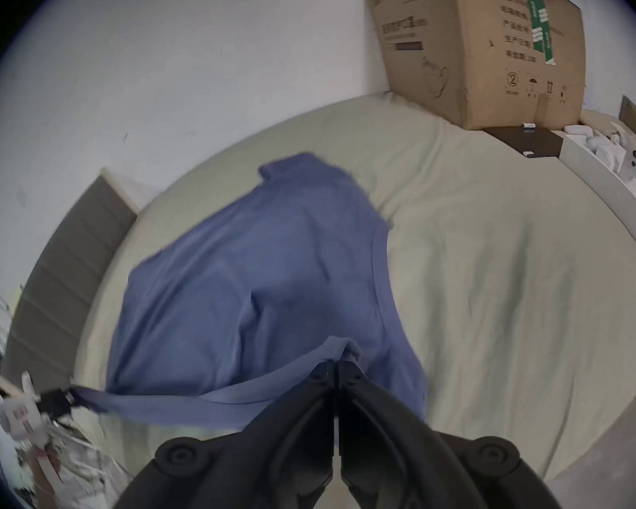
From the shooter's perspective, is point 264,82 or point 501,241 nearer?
point 501,241

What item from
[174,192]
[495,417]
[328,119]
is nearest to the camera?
[495,417]

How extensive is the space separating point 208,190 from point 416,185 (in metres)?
0.597

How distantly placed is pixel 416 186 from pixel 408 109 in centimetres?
44.8

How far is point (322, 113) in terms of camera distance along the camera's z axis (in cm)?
76.6

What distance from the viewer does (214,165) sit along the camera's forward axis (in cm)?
82.7

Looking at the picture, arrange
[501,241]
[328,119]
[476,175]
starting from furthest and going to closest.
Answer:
1. [328,119]
2. [476,175]
3. [501,241]

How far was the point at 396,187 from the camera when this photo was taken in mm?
332

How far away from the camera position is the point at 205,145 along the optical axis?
3.047 feet

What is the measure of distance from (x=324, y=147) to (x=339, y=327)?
0.461 meters

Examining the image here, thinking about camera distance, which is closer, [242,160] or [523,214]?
[523,214]

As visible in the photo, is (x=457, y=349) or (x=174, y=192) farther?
(x=174, y=192)

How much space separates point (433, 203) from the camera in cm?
28.6

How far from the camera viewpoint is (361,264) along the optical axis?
10.37 inches

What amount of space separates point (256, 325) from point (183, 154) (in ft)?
3.599

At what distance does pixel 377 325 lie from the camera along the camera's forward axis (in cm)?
20.9

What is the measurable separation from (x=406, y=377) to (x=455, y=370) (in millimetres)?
47

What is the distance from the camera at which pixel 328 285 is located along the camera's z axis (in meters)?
0.258

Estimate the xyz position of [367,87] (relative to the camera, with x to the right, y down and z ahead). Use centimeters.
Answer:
(20.4, -75.3, 80.4)

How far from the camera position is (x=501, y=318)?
163 millimetres

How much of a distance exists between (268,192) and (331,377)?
0.393m

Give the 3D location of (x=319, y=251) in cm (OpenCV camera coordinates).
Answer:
(0.2, -0.3, 29.5)

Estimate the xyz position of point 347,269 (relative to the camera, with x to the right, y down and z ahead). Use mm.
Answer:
(35, 18, 264)
